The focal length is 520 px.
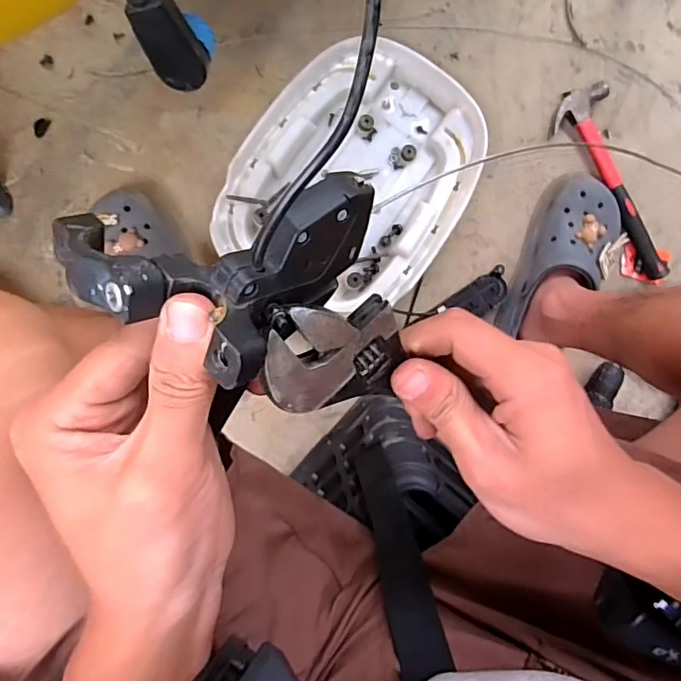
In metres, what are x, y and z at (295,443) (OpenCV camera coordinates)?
(-0.054, 0.127, 0.690)

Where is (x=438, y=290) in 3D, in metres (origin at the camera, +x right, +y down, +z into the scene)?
(0.133, -0.069, 0.683)

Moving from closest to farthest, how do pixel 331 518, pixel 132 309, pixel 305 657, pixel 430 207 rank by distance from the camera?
pixel 132 309, pixel 305 657, pixel 331 518, pixel 430 207

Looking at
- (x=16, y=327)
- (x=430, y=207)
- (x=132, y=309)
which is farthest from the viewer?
(x=430, y=207)

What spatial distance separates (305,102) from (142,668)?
1.953 feet

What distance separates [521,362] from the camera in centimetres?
20.5

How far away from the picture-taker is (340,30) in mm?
651

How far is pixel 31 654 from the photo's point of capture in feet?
0.877

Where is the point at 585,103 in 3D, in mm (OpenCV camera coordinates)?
(332, -321, 641)

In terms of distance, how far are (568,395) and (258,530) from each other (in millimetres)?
223

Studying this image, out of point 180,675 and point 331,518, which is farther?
point 331,518

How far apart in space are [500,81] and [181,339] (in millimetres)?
655

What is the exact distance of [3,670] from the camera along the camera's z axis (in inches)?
10.70

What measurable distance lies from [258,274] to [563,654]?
29.8 centimetres

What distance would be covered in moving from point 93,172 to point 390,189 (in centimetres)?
37.6

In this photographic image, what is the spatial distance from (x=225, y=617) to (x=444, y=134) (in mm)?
561

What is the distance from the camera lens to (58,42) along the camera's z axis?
2.112ft

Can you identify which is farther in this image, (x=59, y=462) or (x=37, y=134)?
(x=37, y=134)

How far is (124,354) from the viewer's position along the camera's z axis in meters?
0.188

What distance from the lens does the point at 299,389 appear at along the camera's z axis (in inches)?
7.73

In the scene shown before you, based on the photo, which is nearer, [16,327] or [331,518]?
[16,327]

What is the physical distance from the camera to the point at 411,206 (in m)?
0.663

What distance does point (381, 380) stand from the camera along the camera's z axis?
219 millimetres
